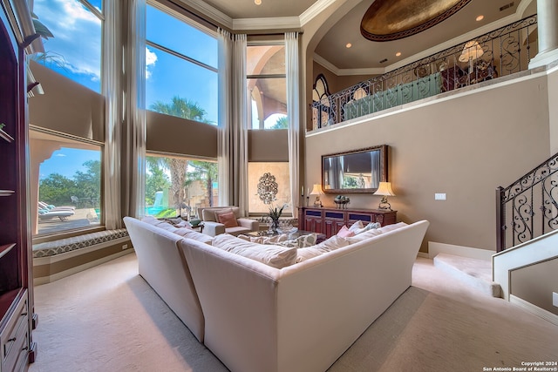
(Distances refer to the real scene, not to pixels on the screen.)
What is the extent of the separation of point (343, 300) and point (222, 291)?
34.7 inches

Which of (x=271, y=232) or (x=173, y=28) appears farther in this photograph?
(x=173, y=28)

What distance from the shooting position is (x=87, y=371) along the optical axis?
5.26ft

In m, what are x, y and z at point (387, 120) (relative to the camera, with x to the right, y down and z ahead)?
(2.30, -1.38, 4.66)

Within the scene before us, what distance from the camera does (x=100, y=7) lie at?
4332 mm

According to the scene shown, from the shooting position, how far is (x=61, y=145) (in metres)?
3.81

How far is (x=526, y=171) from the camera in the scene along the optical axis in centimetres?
320

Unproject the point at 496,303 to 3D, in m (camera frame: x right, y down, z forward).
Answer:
(2.43, 1.32, 2.46)

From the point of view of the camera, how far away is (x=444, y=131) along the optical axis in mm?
3928

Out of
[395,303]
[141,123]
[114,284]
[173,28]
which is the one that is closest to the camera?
[395,303]

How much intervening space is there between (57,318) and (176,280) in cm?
141

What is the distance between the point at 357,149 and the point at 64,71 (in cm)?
575

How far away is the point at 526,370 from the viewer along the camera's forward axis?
5.21 feet

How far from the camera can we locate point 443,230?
394 cm

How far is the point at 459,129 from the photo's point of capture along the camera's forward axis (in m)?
3.77

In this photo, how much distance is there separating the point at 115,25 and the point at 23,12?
3836 millimetres

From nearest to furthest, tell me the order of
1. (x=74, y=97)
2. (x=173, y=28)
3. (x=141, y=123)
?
(x=74, y=97) → (x=141, y=123) → (x=173, y=28)

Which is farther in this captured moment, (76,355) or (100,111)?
(100,111)

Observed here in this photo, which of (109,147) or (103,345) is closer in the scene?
(103,345)

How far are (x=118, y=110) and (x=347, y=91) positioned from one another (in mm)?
5336

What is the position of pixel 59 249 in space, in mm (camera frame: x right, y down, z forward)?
(-3291, 955, 3307)

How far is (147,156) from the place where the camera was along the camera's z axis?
5.18 meters

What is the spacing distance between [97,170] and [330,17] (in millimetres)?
6361
